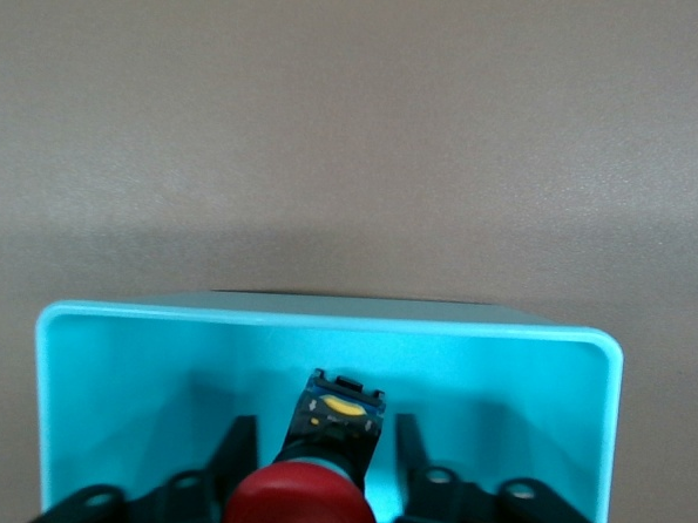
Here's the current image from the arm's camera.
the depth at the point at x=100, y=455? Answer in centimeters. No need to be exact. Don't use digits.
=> thirteen centimetres
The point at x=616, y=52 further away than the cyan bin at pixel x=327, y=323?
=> yep
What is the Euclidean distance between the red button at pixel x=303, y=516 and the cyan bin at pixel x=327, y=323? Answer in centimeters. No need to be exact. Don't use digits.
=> four centimetres
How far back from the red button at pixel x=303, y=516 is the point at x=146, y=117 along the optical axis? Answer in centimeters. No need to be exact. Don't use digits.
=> eight centimetres
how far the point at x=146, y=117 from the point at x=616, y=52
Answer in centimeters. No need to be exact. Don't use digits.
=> eighteen centimetres
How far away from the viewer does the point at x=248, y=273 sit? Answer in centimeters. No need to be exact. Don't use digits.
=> eighteen centimetres
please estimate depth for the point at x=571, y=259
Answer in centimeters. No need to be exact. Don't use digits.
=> seventeen centimetres
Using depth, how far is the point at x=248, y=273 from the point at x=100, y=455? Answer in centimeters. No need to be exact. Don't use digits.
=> eight centimetres
